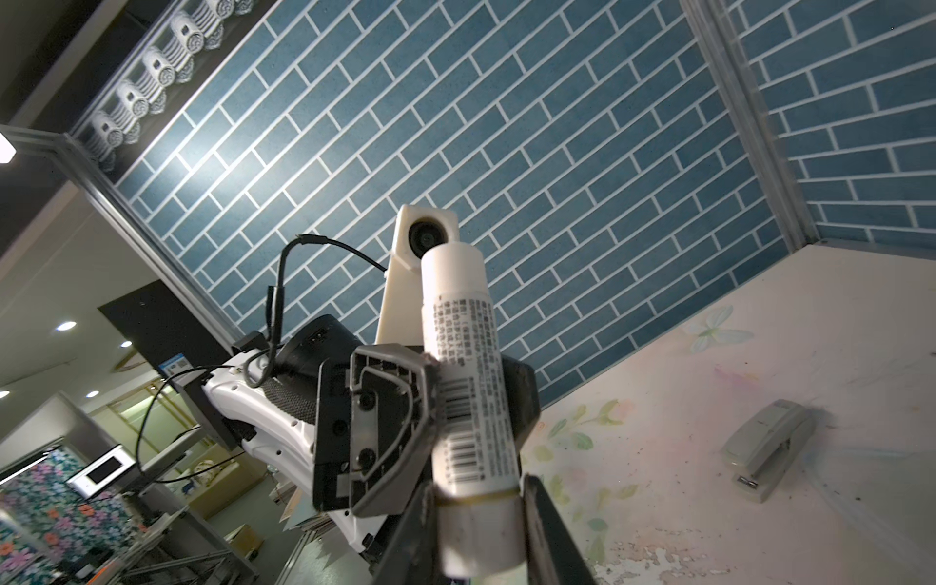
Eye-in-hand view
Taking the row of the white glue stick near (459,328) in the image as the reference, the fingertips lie below it.
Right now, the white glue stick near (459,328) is 2 inches from the gripper tips.
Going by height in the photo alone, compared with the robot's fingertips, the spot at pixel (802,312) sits higher.
